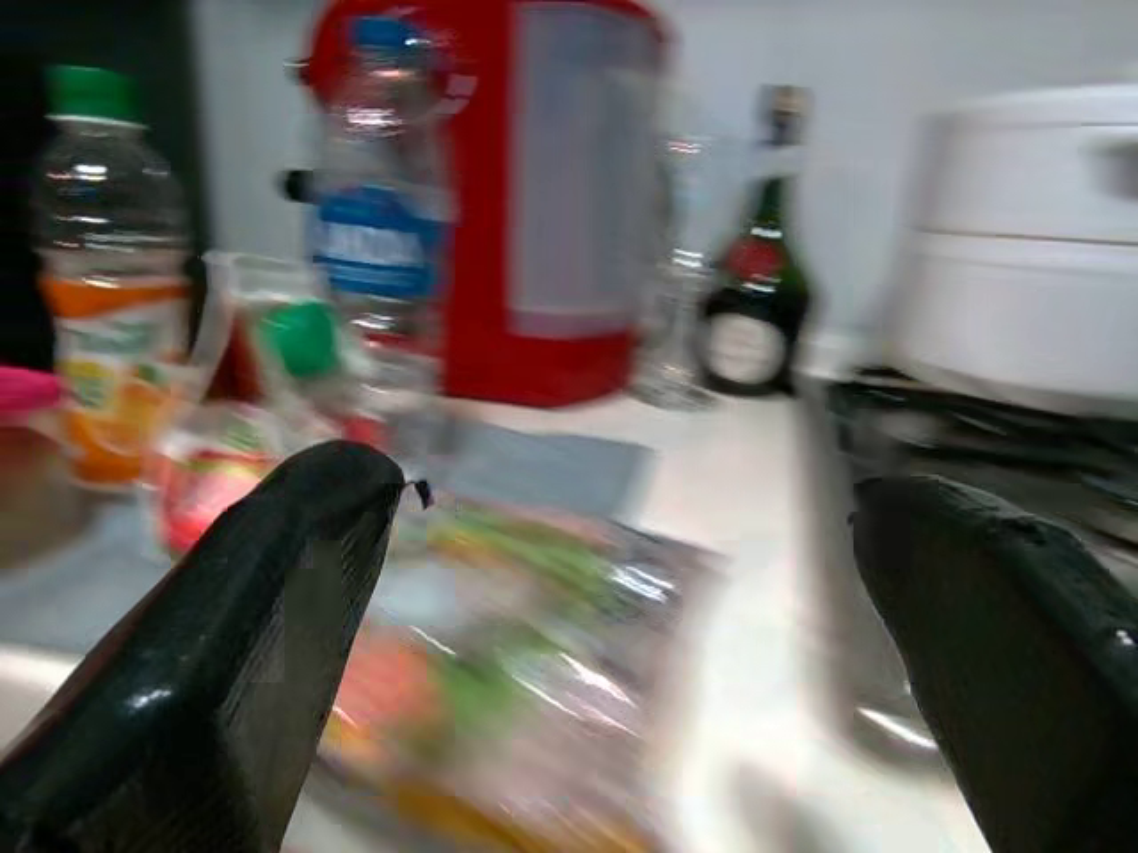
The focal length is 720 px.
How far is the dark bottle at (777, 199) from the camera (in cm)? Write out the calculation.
Actual size ≈ 23.7 cm
Edges: (737, 395), (800, 89)
Size in the image = √((800 - 737)² + (395 - 89)²) = 312 px
Distance = focal length × actual size / size in the image = 720 × 23.7 / 312 = 54.7 cm
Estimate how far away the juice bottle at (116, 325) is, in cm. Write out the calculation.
Actual size ≈ 18.3 cm
Edges: (102, 69), (126, 486)
Size in the image = √((126 - 102)² + (486 - 69)²) = 418 px
Distance = focal length × actual size / size in the image = 720 × 18.3 / 418 = 31.5 cm
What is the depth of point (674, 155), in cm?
56.3
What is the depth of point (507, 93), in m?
0.468
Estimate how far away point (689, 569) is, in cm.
25.3
